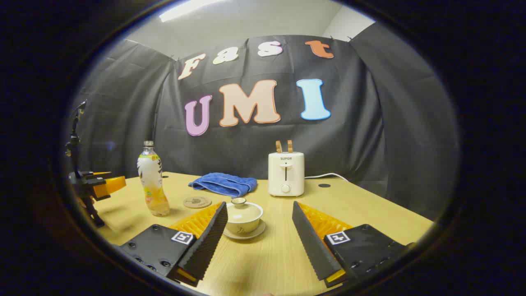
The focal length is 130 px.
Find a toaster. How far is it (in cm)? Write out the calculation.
Pixel: (286, 173)
Edges: (268, 174), (304, 174)
Size in pixels = 304 − 268 = 36 px
Real size ≈ 13.0 cm
Depth = focal length × real size ÷ size in pixels = 130 × 13.0 ÷ 36 = 46.9 cm
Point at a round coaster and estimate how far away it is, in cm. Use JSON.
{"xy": [197, 202], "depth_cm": 36.8}
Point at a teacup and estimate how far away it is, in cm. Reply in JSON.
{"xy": [244, 218], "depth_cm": 20.4}
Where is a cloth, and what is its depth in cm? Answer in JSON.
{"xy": [224, 184], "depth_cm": 50.0}
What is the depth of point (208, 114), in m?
0.855
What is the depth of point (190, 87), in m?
0.884
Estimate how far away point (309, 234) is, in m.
0.082
